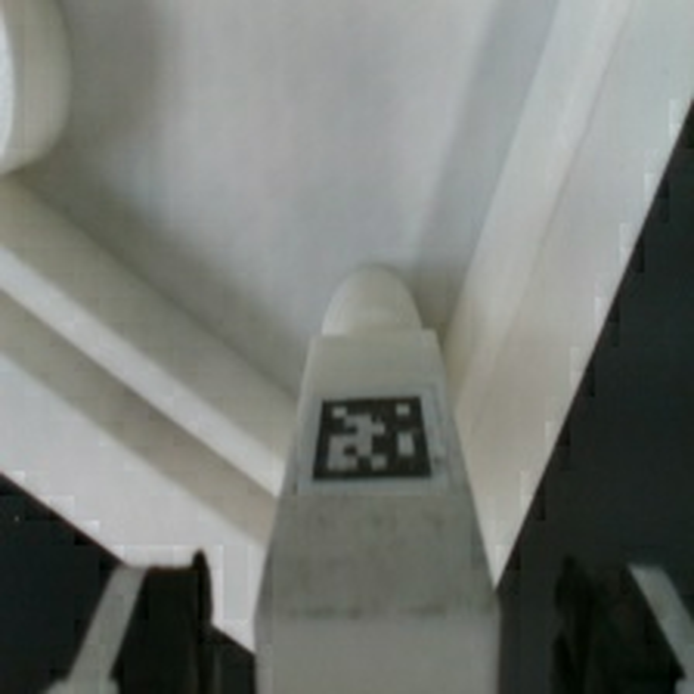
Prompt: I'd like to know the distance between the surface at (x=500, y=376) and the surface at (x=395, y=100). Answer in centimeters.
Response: 5.3 cm.

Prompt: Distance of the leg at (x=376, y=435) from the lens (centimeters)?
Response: 9.0 cm.

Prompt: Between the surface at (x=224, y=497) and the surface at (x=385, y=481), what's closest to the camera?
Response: The surface at (x=385, y=481).

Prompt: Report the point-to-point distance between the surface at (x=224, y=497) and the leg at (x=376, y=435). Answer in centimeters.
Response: 6.5 cm.

